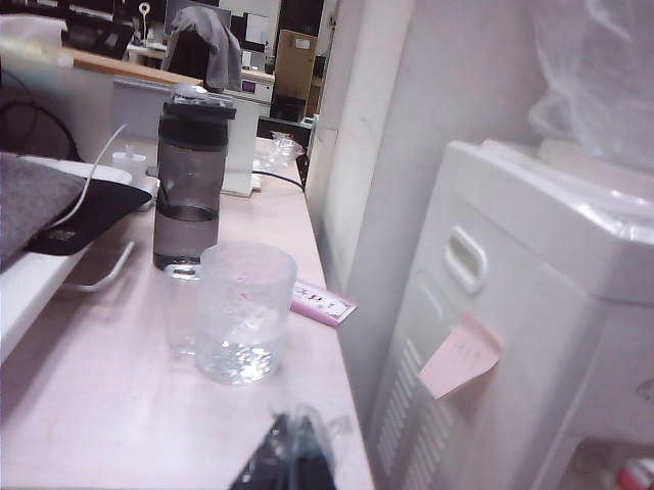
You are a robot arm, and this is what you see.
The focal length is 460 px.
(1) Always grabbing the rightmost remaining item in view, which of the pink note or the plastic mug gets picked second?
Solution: The plastic mug.
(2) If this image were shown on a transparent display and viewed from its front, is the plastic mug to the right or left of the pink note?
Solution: Left.
